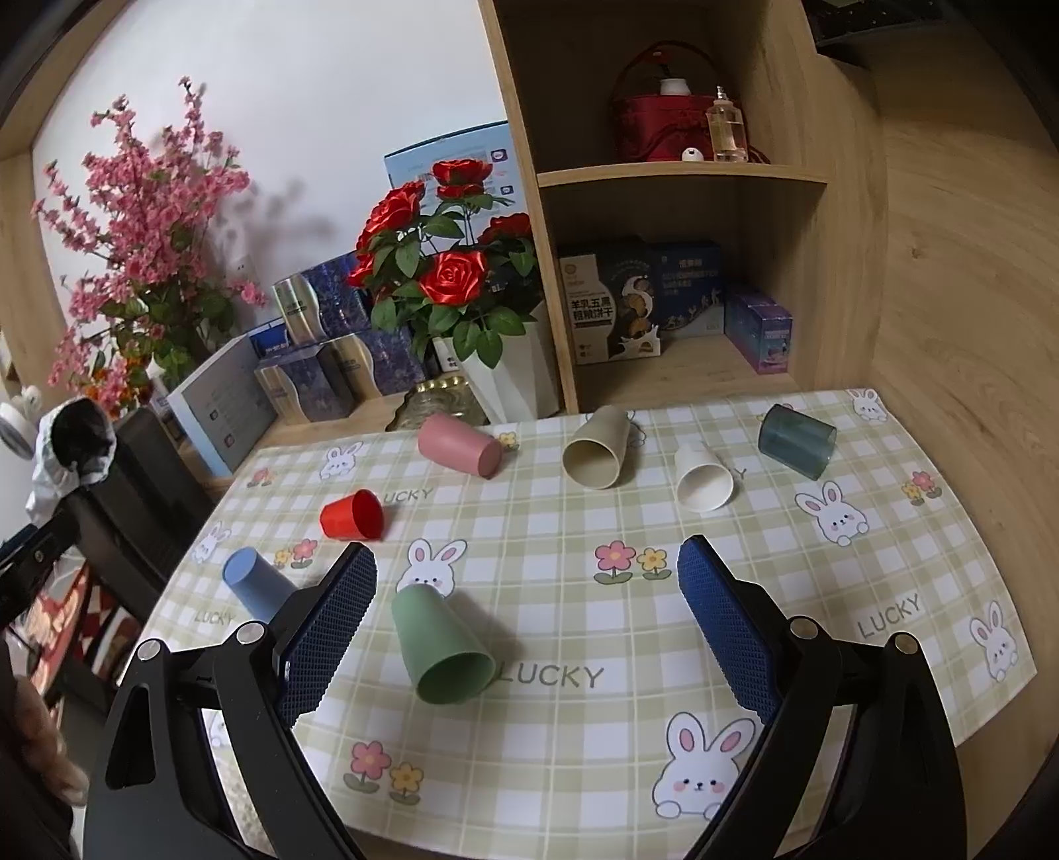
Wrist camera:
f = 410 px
### Which direction, as seen by the camera, would carry the beige cup at (594, 458) away from the red cup at (355, 518) rather than toward it: right or left?
right

### If I want a cropped picture showing the beige cup at (594, 458) without the red cup at (355, 518), should I cut from the left or right side?
left

### In a re-render with exponential distance fog, which would show stronger contrast, the green cup at (439, 658) or the beige cup at (594, 458)?
the green cup

